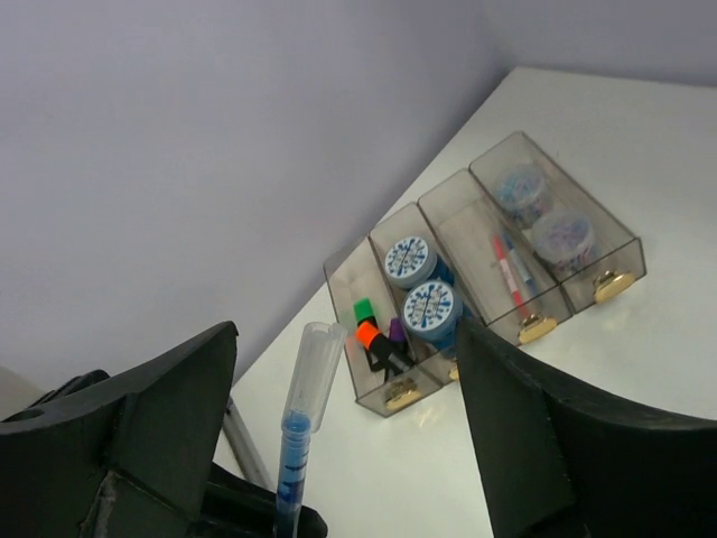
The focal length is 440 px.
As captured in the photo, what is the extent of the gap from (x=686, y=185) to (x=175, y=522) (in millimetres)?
549

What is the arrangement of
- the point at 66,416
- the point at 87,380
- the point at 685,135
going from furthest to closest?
the point at 685,135, the point at 87,380, the point at 66,416

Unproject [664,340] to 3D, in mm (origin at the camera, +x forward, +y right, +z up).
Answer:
(396, 276, -62)

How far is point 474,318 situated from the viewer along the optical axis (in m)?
0.491

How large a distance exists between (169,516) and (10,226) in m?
0.500

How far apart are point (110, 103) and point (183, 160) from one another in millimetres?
94

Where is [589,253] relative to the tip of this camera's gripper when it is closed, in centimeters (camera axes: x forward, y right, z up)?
(28.2, 23.0, 3.7)

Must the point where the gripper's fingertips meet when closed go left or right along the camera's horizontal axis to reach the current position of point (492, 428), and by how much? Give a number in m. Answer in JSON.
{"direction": "right", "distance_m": 0.038}

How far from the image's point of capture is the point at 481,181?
1.801 ft

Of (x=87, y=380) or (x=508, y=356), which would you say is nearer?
(x=508, y=356)

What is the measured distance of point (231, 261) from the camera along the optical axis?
24.41 inches

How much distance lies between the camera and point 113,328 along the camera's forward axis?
56.9 centimetres

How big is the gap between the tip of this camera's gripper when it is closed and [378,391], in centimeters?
32.9

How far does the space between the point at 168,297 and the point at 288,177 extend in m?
0.229

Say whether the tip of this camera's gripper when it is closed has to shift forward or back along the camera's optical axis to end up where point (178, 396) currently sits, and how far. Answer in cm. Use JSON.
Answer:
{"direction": "back", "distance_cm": 4.8}

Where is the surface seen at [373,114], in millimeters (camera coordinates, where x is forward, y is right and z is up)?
(646, 19, 230)

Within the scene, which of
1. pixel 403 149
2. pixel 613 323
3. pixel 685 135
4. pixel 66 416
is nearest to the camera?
pixel 66 416

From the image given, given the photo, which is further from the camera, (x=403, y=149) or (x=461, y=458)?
(x=403, y=149)

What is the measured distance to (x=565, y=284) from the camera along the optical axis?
41.2 centimetres

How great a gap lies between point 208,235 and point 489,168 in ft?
1.225

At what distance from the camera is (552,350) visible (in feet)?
1.465

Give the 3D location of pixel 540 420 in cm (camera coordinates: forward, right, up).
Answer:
(7.9, 3.2, -2.7)

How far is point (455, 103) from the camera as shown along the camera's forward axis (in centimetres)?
72.0

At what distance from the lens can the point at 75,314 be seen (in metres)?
0.535

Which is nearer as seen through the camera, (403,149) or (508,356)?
(508,356)

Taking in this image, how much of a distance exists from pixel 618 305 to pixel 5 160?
627mm

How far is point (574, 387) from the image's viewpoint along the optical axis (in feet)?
0.286
